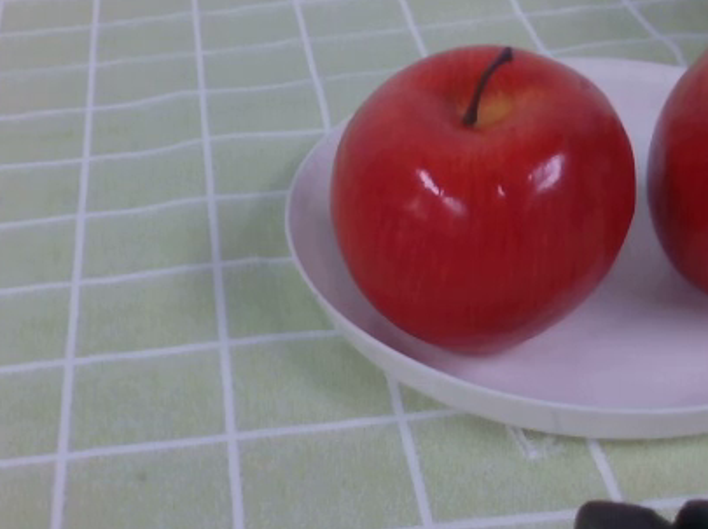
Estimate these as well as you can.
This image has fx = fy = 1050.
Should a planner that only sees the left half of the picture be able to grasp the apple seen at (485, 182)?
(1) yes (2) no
2
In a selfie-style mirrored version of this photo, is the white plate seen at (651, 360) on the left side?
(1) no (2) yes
2
